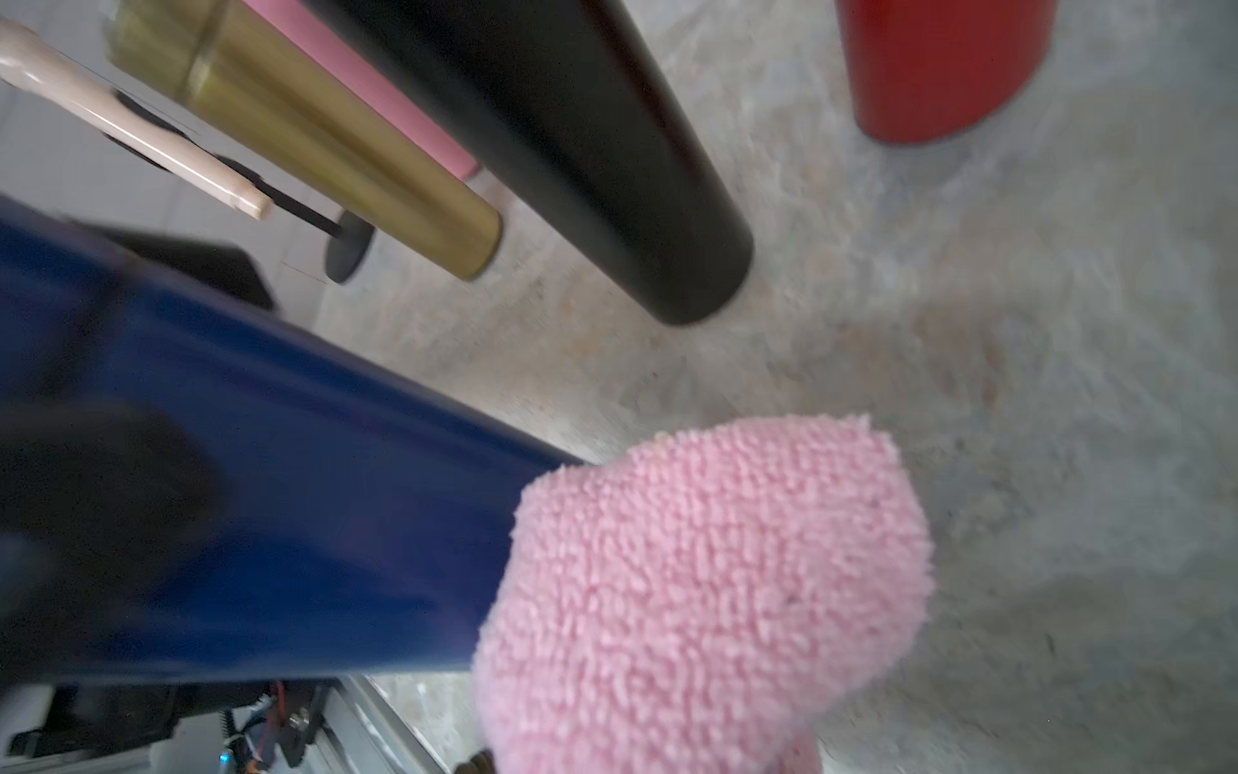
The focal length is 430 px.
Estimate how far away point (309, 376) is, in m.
0.072
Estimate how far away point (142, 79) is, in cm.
23.0
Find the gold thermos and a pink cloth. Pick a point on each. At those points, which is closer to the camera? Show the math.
Gold thermos: pixel (321, 133), depth ≈ 27.4 cm
Pink cloth: pixel (704, 590), depth ≈ 5.4 cm
Depths: 5.4 < 27.4
Closer: pink cloth
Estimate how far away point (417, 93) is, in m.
0.127
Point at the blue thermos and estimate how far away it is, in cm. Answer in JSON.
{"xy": [300, 509], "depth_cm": 7.1}
